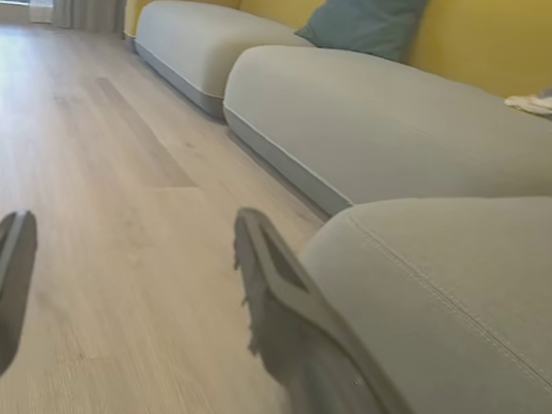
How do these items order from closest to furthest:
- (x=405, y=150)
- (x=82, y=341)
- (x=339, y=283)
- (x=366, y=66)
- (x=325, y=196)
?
(x=339, y=283) → (x=82, y=341) → (x=405, y=150) → (x=325, y=196) → (x=366, y=66)

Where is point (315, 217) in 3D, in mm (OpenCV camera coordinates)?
(97, 27, 1404)

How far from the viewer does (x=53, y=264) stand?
94.5cm

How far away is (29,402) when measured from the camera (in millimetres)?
667

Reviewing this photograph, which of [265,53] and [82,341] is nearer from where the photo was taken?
[82,341]

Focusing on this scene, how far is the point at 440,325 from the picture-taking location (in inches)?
21.09

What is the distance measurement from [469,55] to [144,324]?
1.340 meters

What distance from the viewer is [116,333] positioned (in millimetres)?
833

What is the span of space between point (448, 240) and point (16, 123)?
1.392m

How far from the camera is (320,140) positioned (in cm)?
138.7

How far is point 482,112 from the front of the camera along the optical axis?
126.4 cm

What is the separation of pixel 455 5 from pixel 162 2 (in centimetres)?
147.5

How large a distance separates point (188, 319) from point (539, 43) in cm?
124.6

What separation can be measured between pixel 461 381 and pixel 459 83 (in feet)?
4.027

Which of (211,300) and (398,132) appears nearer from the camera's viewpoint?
(211,300)

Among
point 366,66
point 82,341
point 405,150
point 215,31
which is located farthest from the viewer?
point 215,31

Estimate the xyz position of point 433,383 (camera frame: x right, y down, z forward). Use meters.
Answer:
(0.141, 0.164, 0.529)

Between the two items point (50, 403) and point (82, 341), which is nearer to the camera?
point (50, 403)

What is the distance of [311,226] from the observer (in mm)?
1351

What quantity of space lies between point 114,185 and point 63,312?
0.517 m

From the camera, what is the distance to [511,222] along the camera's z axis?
67.0 cm

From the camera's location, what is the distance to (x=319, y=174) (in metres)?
1.394

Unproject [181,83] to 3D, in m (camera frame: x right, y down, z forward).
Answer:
(-0.396, -0.526, 2.099)
